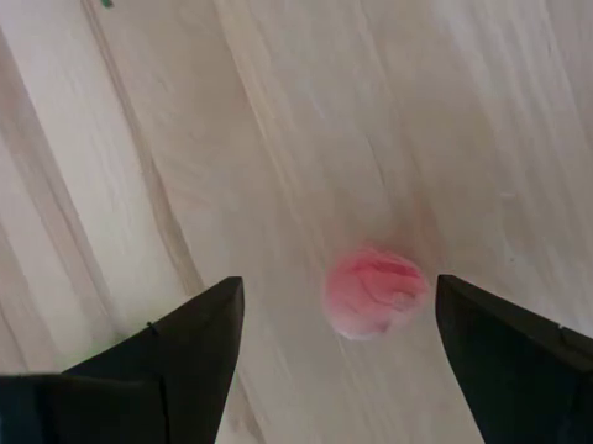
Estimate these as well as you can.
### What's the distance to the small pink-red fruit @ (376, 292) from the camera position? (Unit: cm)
11.5 centimetres

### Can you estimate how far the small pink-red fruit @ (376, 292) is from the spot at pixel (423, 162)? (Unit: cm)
4.5 centimetres

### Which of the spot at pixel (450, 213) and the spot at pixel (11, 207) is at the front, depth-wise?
The spot at pixel (450, 213)

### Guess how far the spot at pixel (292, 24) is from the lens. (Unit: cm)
13.2 centimetres

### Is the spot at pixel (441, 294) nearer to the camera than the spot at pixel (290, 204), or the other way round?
The spot at pixel (441, 294)

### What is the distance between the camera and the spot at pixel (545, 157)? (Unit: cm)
11.7 centimetres

